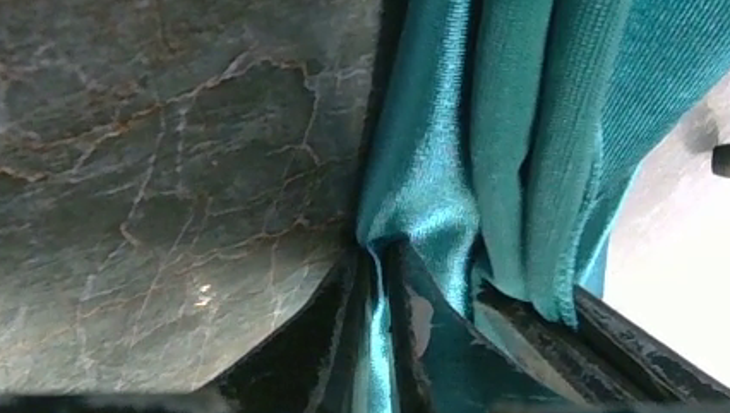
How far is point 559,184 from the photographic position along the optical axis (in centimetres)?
10.8

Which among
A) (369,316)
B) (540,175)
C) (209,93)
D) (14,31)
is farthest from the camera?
(369,316)

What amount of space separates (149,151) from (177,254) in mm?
25

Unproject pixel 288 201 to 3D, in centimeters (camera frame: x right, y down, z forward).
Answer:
(-1.2, -0.1, 11.6)

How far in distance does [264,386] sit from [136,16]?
0.040 metres

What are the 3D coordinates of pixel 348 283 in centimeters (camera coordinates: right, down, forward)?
(-0.3, 1.2, 11.7)

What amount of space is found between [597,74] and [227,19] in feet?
0.159

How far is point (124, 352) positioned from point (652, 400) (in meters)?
0.082

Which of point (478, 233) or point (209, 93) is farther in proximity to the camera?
point (478, 233)

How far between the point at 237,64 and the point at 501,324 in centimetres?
7.4

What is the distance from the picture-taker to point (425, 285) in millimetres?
117

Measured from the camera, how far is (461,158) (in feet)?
0.388

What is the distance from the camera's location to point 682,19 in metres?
0.110

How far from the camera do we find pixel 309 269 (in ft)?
0.463

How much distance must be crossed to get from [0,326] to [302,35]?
0.050 metres

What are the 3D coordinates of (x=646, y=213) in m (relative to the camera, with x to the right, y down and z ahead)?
(0.160, 0.004, 0.416)

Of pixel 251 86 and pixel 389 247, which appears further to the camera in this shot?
pixel 389 247

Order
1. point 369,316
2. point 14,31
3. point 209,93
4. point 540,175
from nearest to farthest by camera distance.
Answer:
point 14,31
point 209,93
point 540,175
point 369,316

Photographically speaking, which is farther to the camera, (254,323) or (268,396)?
(254,323)

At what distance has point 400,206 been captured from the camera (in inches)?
4.88

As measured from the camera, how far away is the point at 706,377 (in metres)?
0.120

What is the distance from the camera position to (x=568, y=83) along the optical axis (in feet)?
0.316

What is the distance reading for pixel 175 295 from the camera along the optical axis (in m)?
0.113
